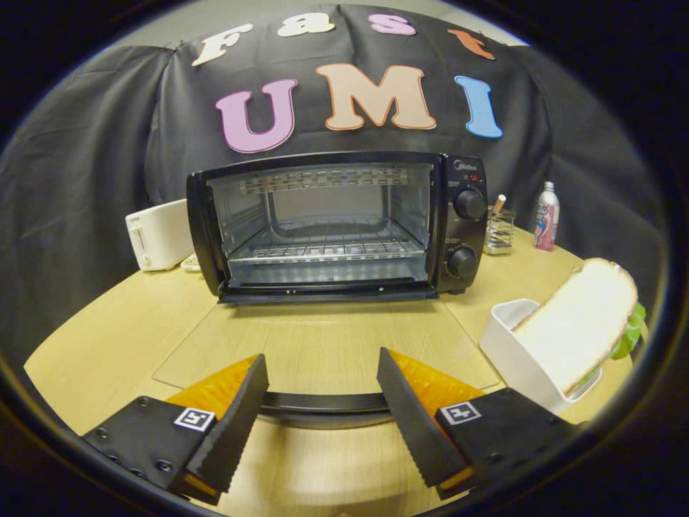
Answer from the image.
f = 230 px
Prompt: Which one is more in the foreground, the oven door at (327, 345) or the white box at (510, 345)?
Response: the white box

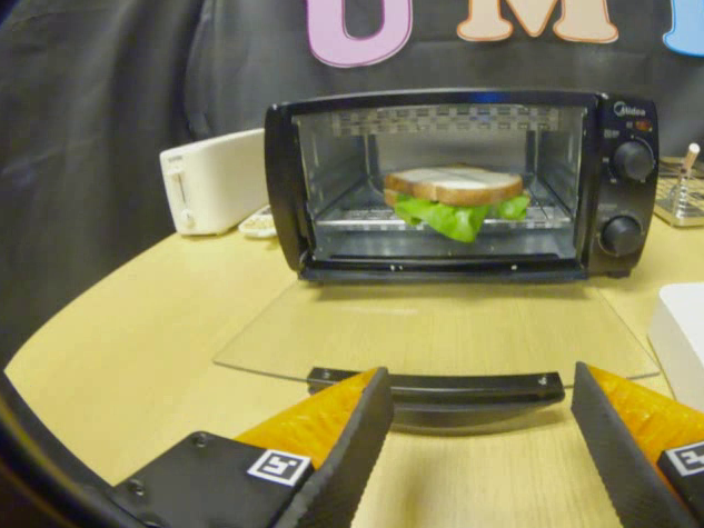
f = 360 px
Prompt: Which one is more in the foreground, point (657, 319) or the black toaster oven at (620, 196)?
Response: point (657, 319)

